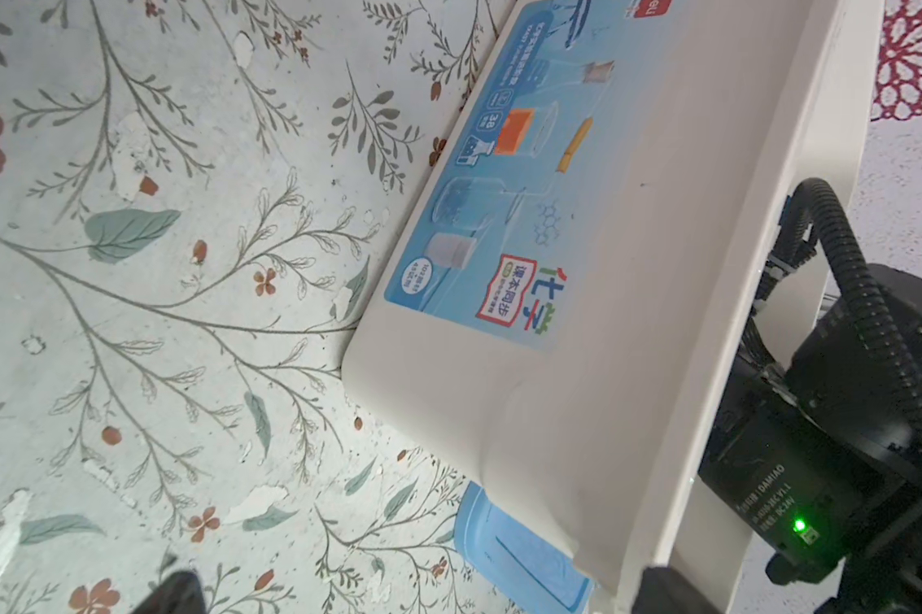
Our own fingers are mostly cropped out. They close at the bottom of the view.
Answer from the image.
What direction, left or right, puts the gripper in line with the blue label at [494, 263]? right
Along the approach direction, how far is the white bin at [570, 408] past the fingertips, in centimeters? approximately 9.2 centimeters
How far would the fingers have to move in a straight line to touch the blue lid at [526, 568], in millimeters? approximately 440 millimeters
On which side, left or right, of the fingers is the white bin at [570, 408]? right
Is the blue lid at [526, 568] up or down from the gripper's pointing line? down
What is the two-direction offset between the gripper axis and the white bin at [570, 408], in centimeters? right by 5.1 centimeters, down by 3.4 centimeters
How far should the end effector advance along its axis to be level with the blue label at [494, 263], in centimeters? approximately 15.9 centimeters
